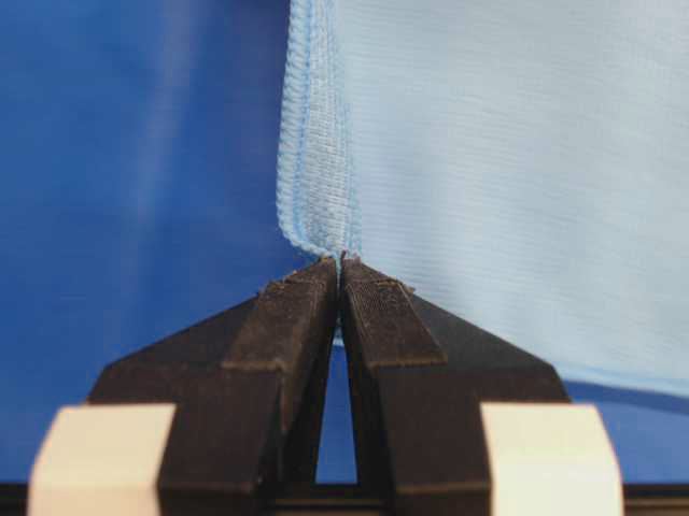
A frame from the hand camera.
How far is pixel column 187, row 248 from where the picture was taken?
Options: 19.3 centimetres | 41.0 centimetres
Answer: 19.3 centimetres
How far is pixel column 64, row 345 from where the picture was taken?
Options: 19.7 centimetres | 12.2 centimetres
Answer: 19.7 centimetres
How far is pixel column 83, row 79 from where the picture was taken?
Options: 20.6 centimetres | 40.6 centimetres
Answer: 20.6 centimetres
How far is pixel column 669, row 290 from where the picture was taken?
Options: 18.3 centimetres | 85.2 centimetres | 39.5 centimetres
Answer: 18.3 centimetres
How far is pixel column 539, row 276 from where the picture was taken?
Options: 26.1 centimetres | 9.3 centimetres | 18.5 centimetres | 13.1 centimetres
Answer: 18.5 centimetres
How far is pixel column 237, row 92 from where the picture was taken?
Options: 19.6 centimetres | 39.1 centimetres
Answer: 19.6 centimetres
